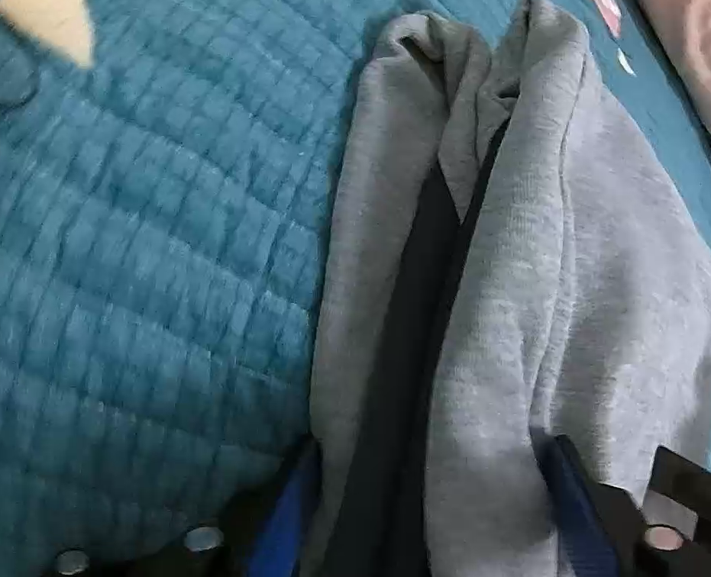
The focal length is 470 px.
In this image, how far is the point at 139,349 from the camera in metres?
0.091

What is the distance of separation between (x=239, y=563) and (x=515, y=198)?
100 millimetres

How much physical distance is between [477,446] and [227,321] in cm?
6.4

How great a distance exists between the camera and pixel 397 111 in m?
0.131

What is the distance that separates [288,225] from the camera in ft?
0.374

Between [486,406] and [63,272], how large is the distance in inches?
3.83

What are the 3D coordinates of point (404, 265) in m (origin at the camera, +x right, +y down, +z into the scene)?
(0.013, -0.006, 0.124)

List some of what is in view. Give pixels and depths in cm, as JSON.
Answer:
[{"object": "teal quilted bedspread", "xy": [88, 295], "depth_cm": 8.5}]

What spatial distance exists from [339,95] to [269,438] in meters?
0.094

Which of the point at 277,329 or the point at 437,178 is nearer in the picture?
the point at 277,329

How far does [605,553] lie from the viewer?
0.069 meters

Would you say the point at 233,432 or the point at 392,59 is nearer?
the point at 233,432

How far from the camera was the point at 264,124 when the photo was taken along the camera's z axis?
0.112m

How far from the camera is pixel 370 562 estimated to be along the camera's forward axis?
4.12 inches

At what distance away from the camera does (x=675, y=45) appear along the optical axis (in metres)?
0.263

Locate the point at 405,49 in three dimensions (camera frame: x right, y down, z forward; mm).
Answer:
(13, -78, 136)

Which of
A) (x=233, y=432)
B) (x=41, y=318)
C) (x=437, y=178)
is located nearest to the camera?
(x=41, y=318)

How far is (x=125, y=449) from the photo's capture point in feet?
0.283
